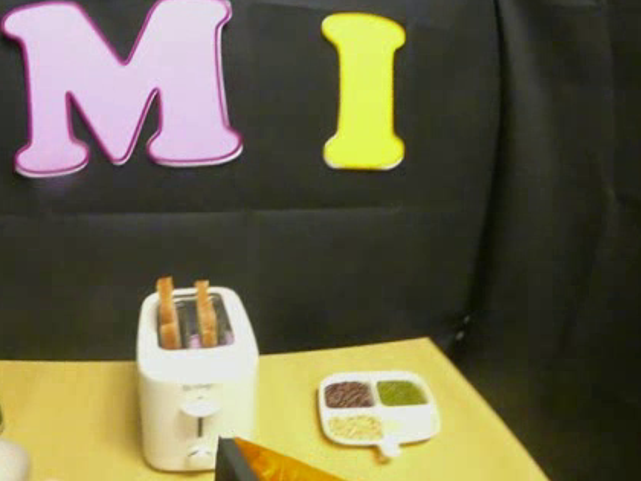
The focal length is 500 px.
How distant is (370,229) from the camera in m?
0.895

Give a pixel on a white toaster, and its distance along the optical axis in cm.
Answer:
[196, 394], 44.0 cm

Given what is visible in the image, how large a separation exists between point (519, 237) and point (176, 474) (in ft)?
2.643

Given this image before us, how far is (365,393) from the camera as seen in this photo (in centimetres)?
65.5

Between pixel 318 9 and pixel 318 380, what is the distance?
0.659m

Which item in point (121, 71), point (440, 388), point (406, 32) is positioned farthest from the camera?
point (406, 32)

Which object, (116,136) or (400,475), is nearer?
(400,475)

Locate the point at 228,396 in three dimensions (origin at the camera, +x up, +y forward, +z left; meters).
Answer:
(-0.170, 0.453, 0.079)

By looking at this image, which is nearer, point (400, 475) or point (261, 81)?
point (400, 475)

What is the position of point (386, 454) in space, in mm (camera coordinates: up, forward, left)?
(-276, 543, -102)

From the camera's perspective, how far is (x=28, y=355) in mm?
688

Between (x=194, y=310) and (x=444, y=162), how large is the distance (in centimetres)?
59.5

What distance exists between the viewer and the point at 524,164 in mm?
949

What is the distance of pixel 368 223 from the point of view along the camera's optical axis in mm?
890

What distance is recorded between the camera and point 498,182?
1005mm

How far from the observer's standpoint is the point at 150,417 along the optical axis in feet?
1.473

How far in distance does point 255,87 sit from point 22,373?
23.96 inches

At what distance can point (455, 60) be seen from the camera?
2.952 feet
